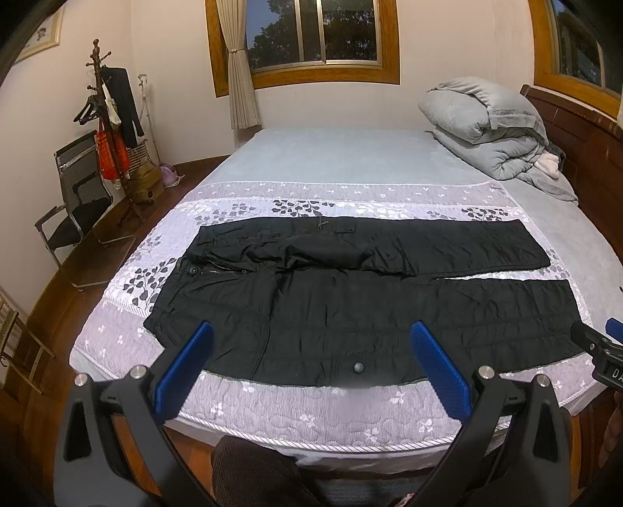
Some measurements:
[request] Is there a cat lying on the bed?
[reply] No, there is no cat on the bed.
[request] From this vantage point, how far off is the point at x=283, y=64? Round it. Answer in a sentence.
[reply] The z-distance from the camera to the point at x=283, y=64 is 64 in.
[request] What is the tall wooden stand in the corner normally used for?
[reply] It is normally used for hanging coats, bags and other garments.
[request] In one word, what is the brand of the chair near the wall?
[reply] Indeterminable
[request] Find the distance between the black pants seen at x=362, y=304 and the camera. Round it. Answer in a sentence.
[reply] The black pants seen at x=362, y=304 is at a depth of 17 in.
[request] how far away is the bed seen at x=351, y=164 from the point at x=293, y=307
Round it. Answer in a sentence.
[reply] From the point at x=293, y=307 to the bed seen at x=351, y=164 it is 29 in.
